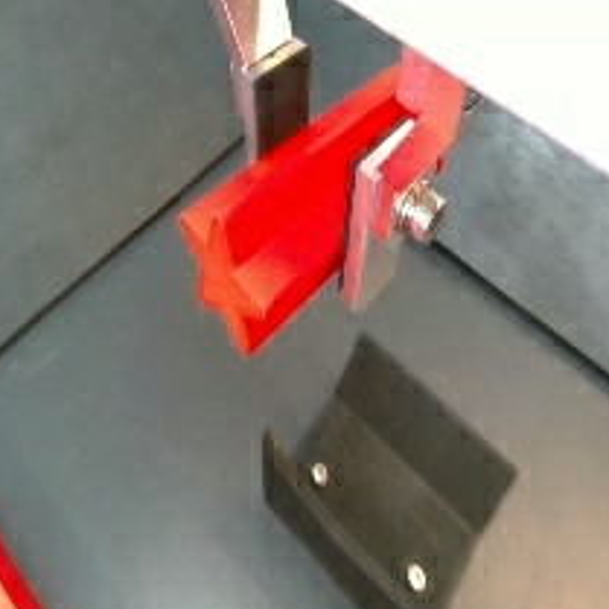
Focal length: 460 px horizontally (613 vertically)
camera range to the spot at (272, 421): 33 centimetres
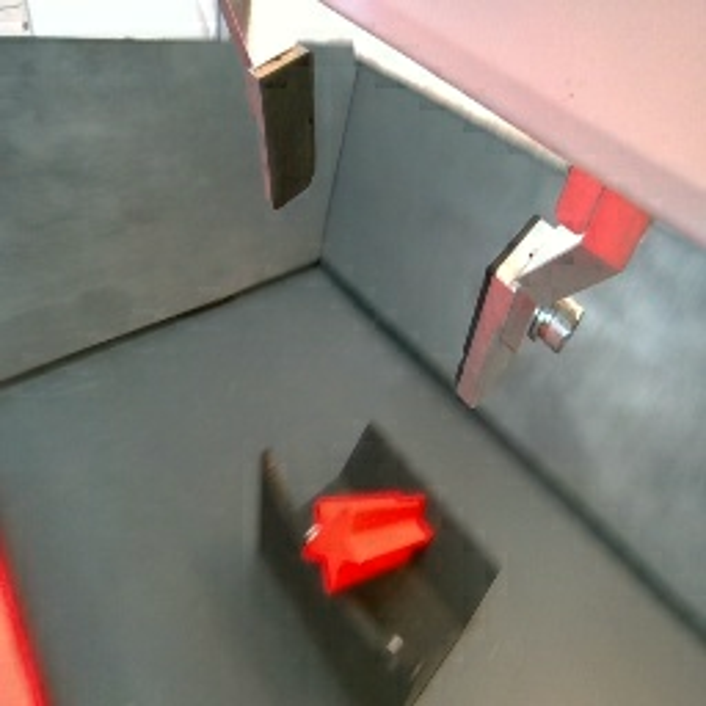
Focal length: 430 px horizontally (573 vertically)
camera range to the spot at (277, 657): 26 centimetres
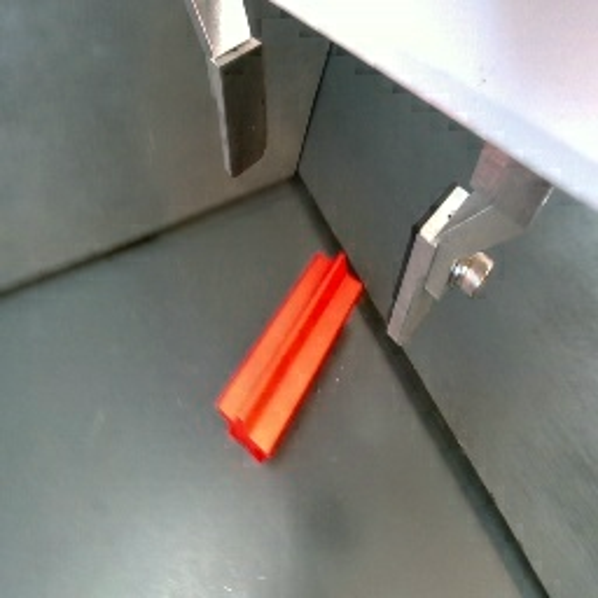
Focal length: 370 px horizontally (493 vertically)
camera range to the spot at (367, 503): 20 centimetres
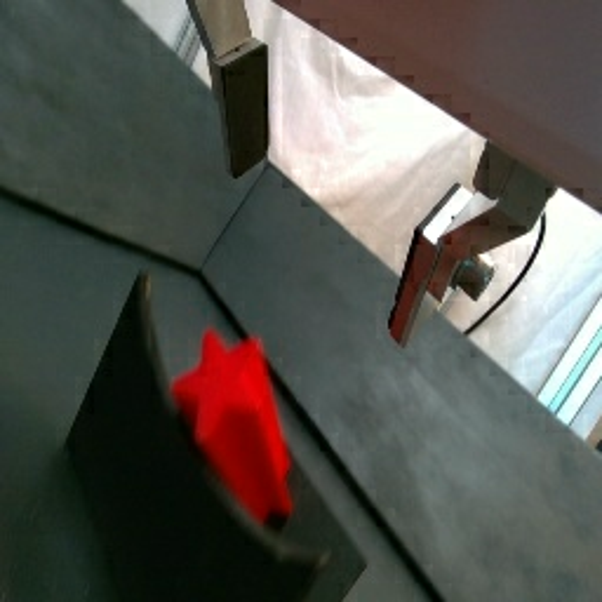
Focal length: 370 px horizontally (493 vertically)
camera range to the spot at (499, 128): 7 centimetres
